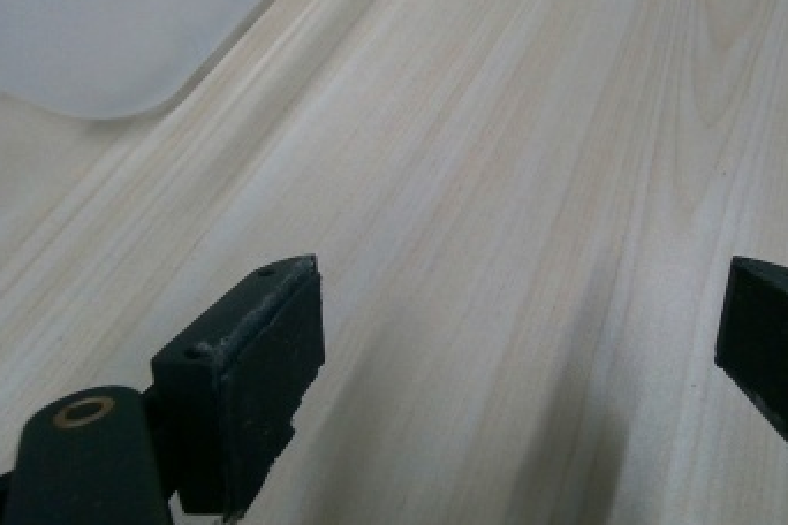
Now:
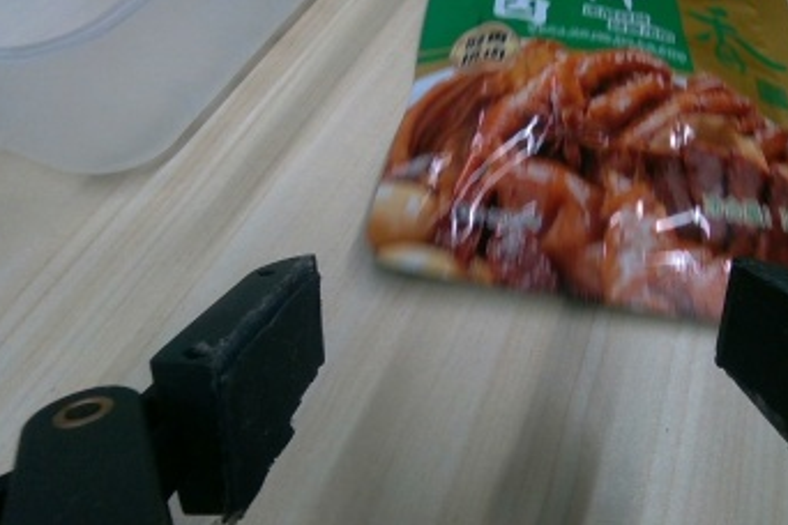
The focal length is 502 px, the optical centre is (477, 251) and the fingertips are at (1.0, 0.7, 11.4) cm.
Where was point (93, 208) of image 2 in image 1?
[97, 155]
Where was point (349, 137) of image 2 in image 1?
[361, 87]
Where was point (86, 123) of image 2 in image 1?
[89, 59]
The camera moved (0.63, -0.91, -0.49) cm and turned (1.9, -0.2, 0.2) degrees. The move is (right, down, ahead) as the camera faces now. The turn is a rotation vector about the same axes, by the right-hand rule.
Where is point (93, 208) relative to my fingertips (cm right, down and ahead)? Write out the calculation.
Same point in image 1: (97, 155)
Lens distortion: small
With the camera's turn undone = (97, 155) rotated by (-1.9, 0.2, -0.2) degrees = (102, 174)
Shift in y = 174 - 208 = -34 px
Pixels from centre = 174 - 251 = -77 px
Depth = (focal length · move down - pixels from centre · move ahead) / shift = (502 · (-0.91) - (-77) · (-0.49)) / (-34) = (-456.82 - 37.73) / (-34) = -494.55 / (-34) = 14.5 cm
Right of the camera = (x - centre x) · depth / focal length = (93 - 477) · 14.5 / 502 = -11.1 cm
Down from the camera = (y - centre y) · depth / focal length = (208 - 251) · 14.5 / 502 = -1.2 cm
Offset = (right, down, depth) - fingertips = (-11.1, -1.2, 14.5) - (1.0, 0.7, 11.4) = (-12.1, -1.9, 3.1) cm
Between the fingers? no
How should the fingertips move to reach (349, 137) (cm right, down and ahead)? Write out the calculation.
Same point in image 1: (361, 87)
Lens distortion: small
With the camera's turn undone = (361, 87) rotated by (-1.9, 0.2, -0.2) degrees = (363, 106)
Shift in y = 106 - 137 = -31 px
Pixels from centre = 106 - 251 = -145 px
Depth = (focal length · move down - pixels from centre · move ahead) / shift = (502 · (-0.91) - (-145) · (-0.49)) / (-31) = (-456.82 - 71.05) / (-31) = -527.87 / (-31) = 17.0 cm
Right of the camera = (x - centre x) · depth / focal length = (349 - 477) · 17.0 / 502 = -4.3 cm
Down from the camera = (y - centre y) · depth / focal length = (137 - 251) · 17.0 / 502 = -3.9 cm
Offset = (right, down, depth) - fingertips = (-4.3, -3.9, 17.0) - (1.0, 0.7, 11.4) = (-5.3, -4.6, 5.6) cm
Between the fingers? no
